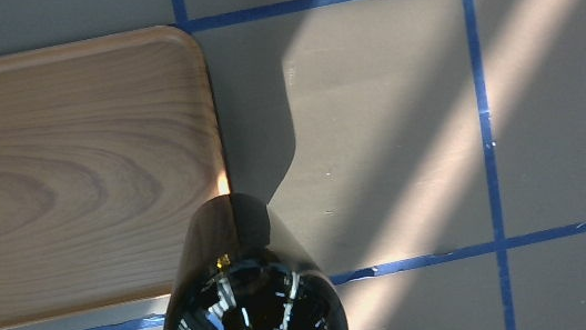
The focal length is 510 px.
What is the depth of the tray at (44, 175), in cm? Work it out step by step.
Real span ≈ 22.4 cm
Opposite edges: (18, 54), (69, 314)
Apparent span = sqrt((69 - 18)^2 + (314 - 54)^2) = 265 px
Depth = focal length * real span / apparent span = 510 * 22.4 / 265 = 43.1 cm
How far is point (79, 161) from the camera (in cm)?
43.6
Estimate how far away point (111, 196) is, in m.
0.441
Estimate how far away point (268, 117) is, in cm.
44.3
